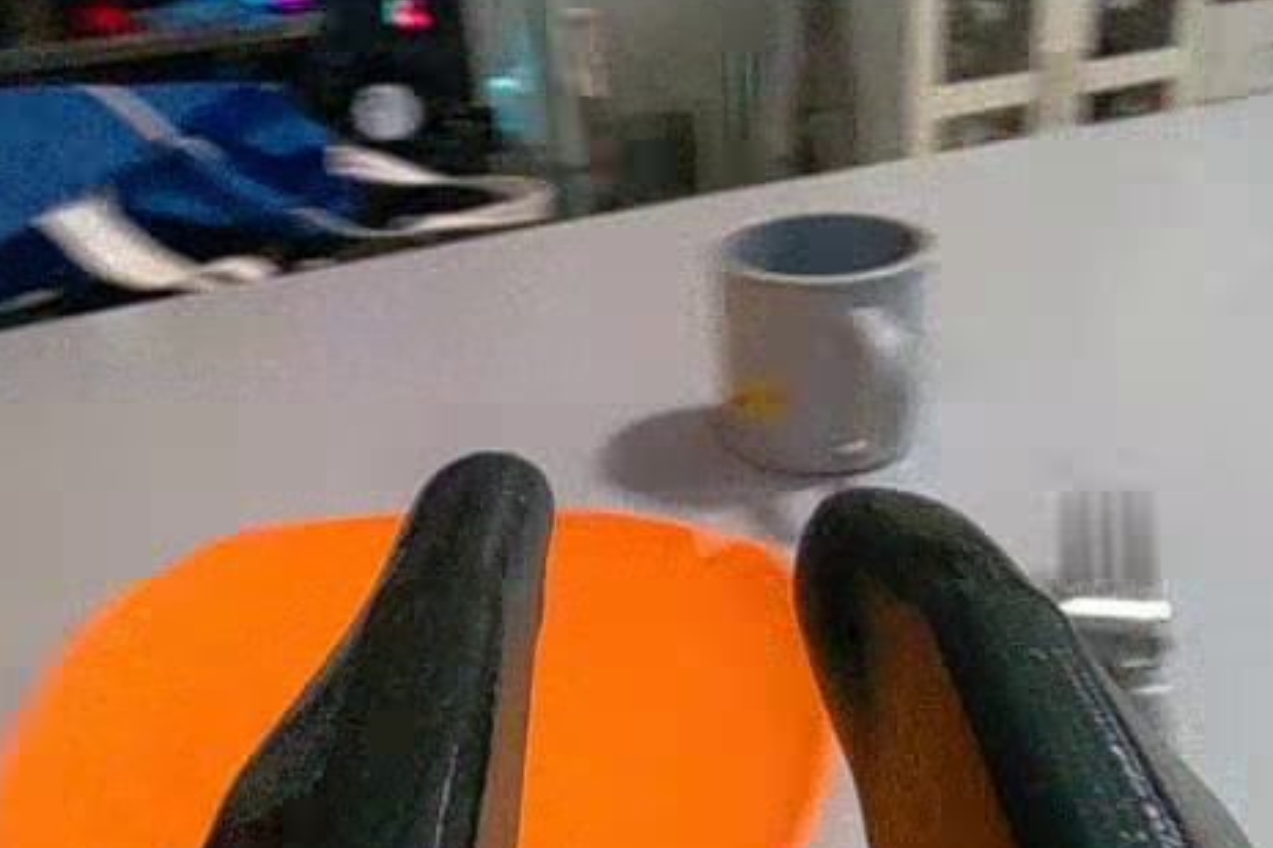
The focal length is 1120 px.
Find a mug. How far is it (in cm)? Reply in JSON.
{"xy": [824, 289], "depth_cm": 36.4}
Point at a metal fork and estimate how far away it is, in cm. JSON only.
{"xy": [1112, 591], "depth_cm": 32.6}
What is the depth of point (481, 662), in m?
0.071
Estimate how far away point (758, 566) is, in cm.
33.2
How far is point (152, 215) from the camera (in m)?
0.773
